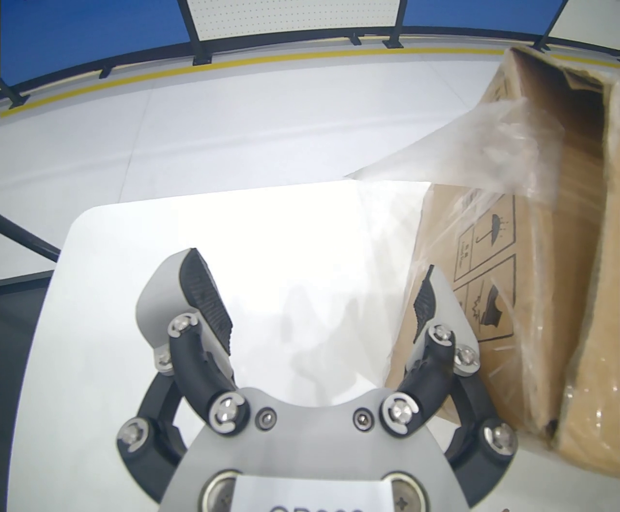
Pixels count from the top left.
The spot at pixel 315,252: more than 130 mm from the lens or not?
yep
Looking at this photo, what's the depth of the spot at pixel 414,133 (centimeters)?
129.0
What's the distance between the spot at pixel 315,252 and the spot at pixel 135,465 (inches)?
8.6
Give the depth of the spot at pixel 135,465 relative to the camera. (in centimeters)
6.1
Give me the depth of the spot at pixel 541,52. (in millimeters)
1889
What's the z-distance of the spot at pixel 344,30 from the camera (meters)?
1.656
